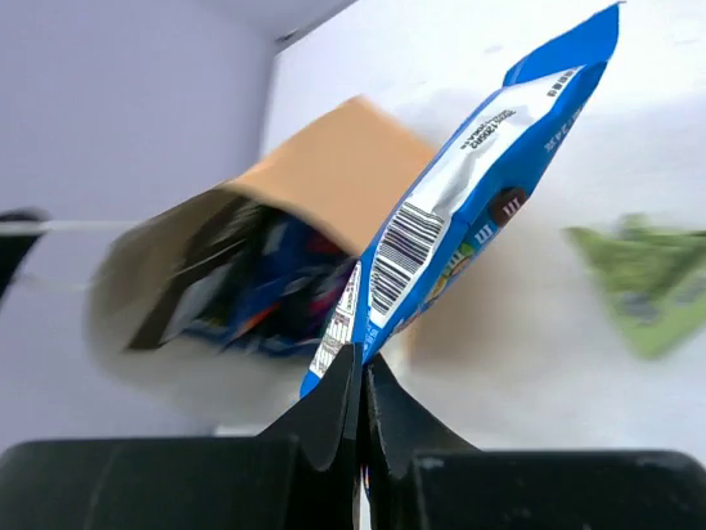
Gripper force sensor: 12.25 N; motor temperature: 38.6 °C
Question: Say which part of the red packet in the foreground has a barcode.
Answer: That packet is blue and white, not red

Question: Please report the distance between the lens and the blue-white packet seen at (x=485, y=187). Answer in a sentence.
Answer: I'd estimate 13.1 centimetres.

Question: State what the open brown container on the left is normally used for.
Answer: Holding or carrying items

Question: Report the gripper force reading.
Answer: The gripper force reading is 12.25 N.

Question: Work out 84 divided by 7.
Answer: 84 divided by 7 is 12.

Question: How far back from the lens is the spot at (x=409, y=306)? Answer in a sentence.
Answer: It's about 13.1 centimetres away.

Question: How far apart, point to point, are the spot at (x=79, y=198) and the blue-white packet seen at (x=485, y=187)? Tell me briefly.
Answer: Somewhere around 72.0 centimetres.

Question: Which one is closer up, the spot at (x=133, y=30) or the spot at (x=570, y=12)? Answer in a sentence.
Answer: The spot at (x=570, y=12) is nearer the lens.

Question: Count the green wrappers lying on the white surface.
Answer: There is one green wrapper on the white surface.

